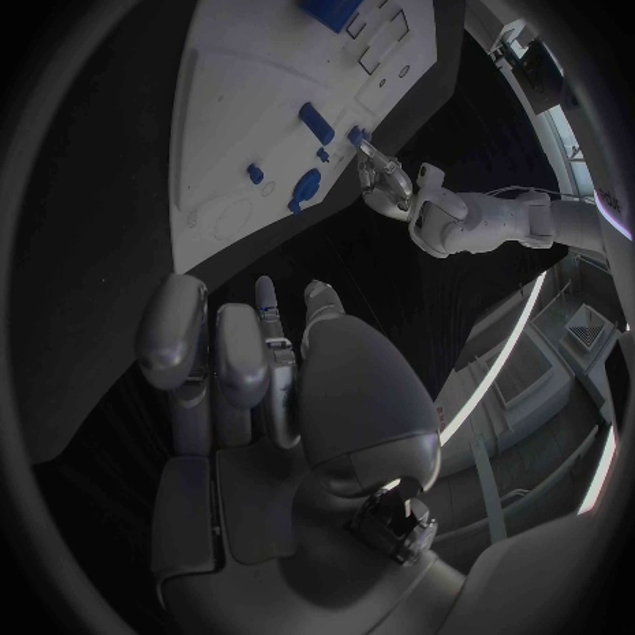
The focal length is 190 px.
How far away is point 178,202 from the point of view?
0.380 ft

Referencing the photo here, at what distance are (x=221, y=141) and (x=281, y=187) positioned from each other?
0.535 ft

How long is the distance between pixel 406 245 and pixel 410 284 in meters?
0.195

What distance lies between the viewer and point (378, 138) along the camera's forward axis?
0.367m

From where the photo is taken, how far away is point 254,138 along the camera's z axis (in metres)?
0.128

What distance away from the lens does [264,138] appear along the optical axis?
137 mm

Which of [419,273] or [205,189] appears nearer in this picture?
[205,189]

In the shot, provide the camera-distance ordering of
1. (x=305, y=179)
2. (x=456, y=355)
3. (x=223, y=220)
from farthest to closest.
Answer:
(x=456, y=355) > (x=305, y=179) > (x=223, y=220)

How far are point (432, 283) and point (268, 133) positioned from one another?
1242 millimetres

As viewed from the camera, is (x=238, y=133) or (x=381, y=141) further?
(x=381, y=141)

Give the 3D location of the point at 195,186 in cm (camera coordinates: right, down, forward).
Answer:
(-10.0, -8.8, 11.7)

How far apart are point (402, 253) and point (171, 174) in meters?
1.106

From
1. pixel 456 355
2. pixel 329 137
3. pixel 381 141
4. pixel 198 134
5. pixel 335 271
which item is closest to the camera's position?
pixel 198 134

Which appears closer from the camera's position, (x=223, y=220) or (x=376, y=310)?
(x=223, y=220)

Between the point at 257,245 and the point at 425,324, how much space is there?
3.788ft

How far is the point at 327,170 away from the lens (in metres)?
0.325

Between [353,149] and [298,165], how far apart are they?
6.62 inches

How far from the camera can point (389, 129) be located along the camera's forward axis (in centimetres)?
35.5

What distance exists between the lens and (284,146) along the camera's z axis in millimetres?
170

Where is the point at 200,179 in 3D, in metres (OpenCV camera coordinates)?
(-0.096, -0.092, 0.116)

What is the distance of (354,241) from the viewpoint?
36.87 inches

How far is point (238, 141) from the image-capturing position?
0.117 m

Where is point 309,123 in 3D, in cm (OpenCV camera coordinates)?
(-0.6, -15.1, 14.1)
